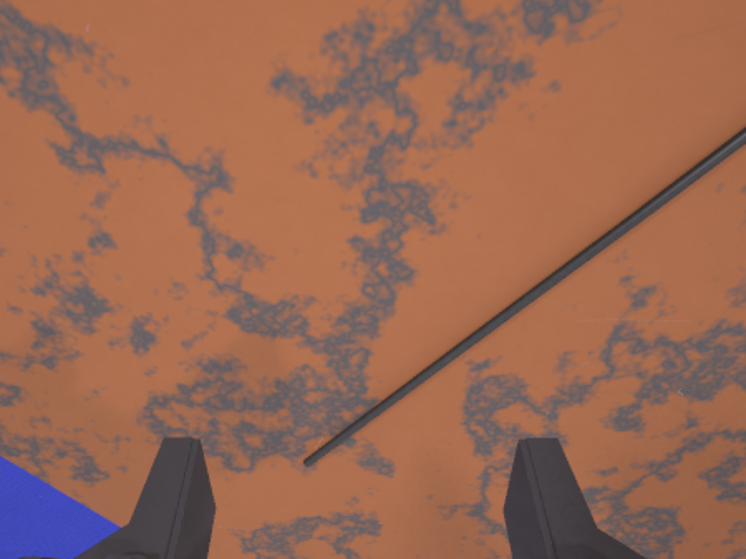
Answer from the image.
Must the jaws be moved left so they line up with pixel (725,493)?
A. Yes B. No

B

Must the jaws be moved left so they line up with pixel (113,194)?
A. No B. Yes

B

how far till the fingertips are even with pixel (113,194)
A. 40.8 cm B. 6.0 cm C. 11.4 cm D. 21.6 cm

C

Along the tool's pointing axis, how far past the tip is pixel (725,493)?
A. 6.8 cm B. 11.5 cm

B

